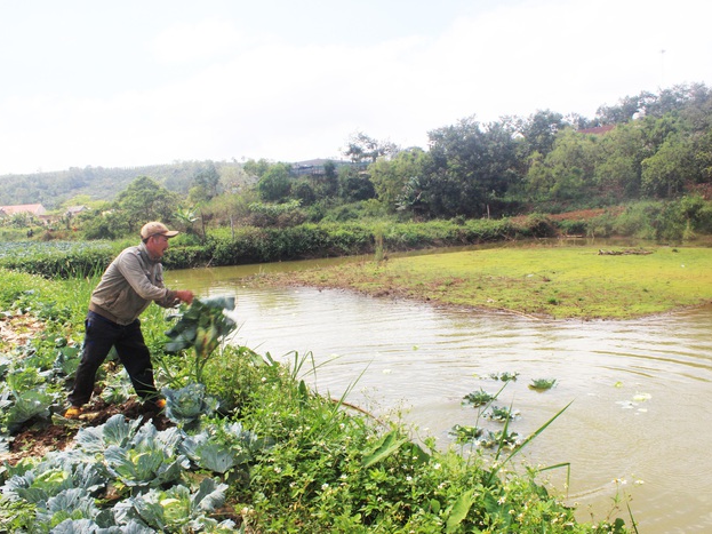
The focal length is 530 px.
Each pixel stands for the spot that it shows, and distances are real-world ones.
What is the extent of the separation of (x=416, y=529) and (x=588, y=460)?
2.23m

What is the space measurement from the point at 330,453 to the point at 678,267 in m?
14.5

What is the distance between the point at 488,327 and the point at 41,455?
268 inches

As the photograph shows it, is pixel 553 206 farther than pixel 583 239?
Yes

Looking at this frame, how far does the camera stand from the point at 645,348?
6.97m

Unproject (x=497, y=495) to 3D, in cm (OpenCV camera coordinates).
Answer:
(65, 105, 243)

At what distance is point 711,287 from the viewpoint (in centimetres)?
1101

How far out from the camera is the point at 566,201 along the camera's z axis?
3539 centimetres

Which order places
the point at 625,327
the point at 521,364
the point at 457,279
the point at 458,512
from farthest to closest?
the point at 457,279 → the point at 625,327 → the point at 521,364 → the point at 458,512

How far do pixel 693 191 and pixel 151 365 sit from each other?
3062 centimetres

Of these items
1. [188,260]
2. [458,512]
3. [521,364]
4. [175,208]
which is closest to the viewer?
[458,512]

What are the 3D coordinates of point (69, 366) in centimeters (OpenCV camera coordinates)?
(-232, 81, 427)

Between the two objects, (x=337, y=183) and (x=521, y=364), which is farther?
(x=337, y=183)

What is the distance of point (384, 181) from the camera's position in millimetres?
38935

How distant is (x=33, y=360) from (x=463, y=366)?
4535mm

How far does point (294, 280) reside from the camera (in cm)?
1703

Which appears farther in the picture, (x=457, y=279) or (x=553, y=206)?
(x=553, y=206)

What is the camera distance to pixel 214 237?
2501 cm

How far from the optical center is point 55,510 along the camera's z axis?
2.19 metres

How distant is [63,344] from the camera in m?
4.95

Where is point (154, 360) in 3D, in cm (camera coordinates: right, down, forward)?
(-180, 84, 471)

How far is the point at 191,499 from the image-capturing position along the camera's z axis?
7.79 ft

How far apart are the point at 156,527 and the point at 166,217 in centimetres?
2982
